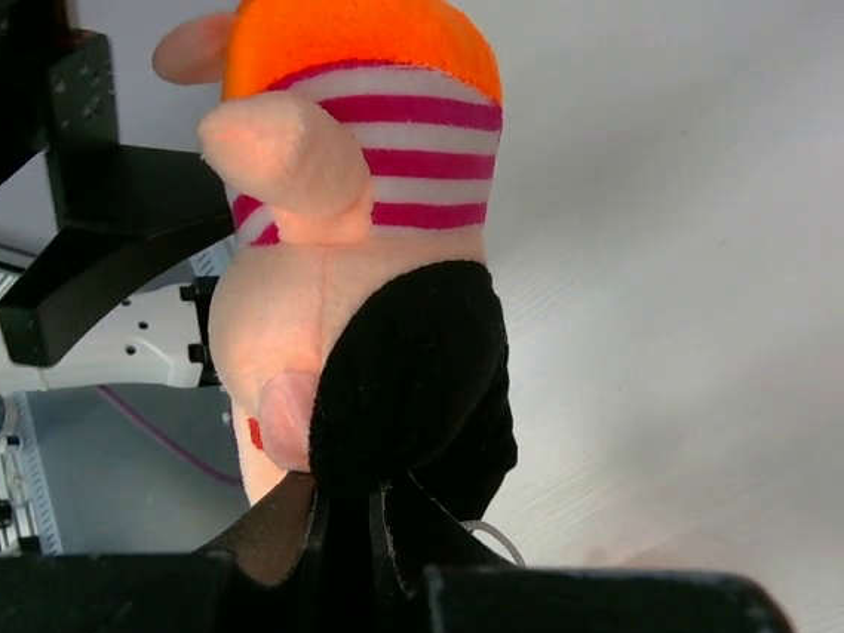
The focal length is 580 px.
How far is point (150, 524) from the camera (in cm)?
63.3
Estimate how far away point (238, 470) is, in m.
0.579
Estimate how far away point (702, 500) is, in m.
0.374
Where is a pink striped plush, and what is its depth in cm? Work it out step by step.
Pixel: (426, 132)
Opposite edges: (387, 65), (387, 230)
Size in pixels = 230 − 65 = 165 px
Actual size ≈ 3.4 cm
Depth = focal length × actual size / size in pixels = 580 × 3.4 / 165 = 12.0 cm
